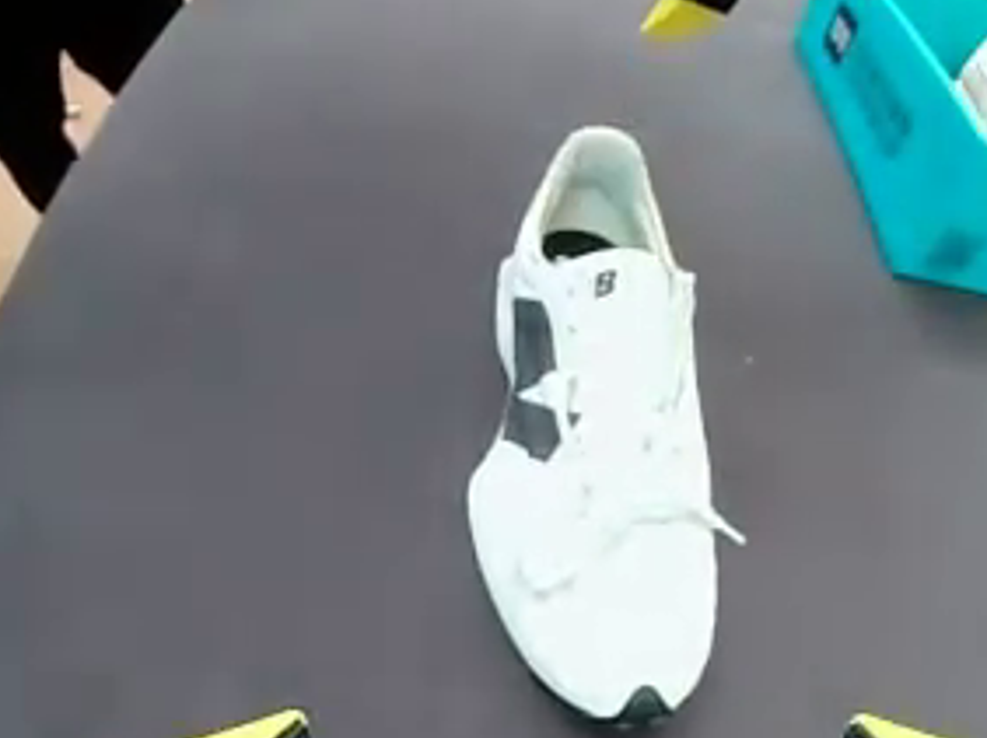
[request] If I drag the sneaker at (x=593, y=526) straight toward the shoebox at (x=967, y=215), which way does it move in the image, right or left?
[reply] right
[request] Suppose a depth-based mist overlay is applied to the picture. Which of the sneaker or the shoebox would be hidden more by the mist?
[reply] the shoebox
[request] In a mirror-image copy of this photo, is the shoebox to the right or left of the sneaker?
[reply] left
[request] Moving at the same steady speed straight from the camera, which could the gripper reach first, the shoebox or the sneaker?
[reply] the sneaker
